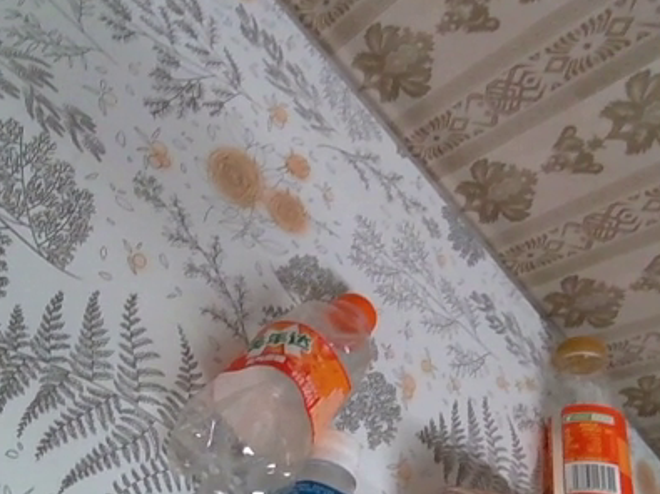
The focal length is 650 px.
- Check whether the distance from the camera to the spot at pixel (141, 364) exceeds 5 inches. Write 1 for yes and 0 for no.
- 1
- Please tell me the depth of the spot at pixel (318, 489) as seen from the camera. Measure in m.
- Maybe 0.293 metres.
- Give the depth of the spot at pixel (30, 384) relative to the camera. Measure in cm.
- 27.4 centimetres from the camera.
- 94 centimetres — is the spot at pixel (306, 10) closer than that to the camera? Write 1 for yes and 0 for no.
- 1
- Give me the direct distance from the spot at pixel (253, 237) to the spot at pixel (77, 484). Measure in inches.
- It comes to 6.9 inches.
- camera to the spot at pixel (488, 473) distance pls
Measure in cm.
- Approximately 46.3 centimetres.
